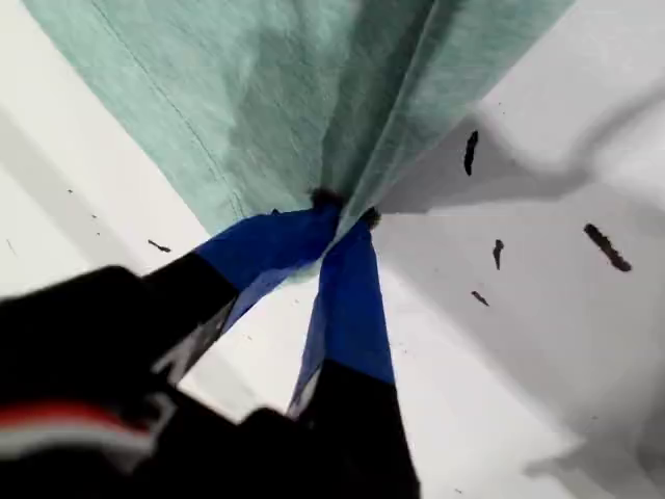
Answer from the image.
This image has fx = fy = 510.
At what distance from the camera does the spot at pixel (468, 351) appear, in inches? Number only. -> 6.6
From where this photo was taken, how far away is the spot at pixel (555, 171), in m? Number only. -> 0.119
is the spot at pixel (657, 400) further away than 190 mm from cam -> No.
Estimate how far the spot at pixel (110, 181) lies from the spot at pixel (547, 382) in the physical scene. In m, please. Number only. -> 0.177
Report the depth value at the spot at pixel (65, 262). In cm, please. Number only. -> 26.2
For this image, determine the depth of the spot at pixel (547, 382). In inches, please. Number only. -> 6.2
